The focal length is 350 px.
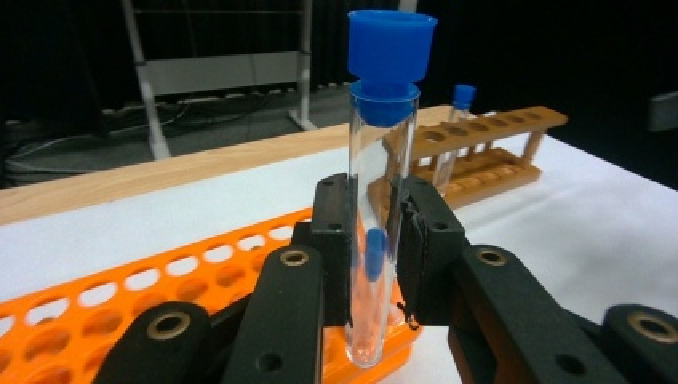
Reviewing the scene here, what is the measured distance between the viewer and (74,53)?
1.248m

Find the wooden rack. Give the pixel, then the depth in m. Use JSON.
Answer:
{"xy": [482, 152], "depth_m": 0.446}

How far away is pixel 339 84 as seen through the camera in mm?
2561

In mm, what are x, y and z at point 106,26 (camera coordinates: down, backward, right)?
(-819, -1695, -1147)

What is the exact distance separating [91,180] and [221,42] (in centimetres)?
172.9

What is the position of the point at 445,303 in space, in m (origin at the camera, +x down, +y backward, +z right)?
(0.025, -0.078, 0.024)

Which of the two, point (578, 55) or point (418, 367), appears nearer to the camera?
point (418, 367)

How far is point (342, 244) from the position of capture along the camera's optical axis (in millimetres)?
75

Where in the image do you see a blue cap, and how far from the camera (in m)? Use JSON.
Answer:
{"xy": [386, 104], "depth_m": 0.060}

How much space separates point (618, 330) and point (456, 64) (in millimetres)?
1465

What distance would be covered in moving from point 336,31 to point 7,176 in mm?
1895

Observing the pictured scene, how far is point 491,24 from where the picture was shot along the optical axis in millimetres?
1189

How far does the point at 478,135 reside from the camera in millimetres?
326

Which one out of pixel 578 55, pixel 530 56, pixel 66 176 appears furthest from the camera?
pixel 66 176

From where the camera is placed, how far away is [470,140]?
318mm

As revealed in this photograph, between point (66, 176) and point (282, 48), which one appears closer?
point (66, 176)

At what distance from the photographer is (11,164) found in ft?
4.680

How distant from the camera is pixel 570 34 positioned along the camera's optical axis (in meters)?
0.980

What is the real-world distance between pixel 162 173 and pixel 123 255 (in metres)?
0.155
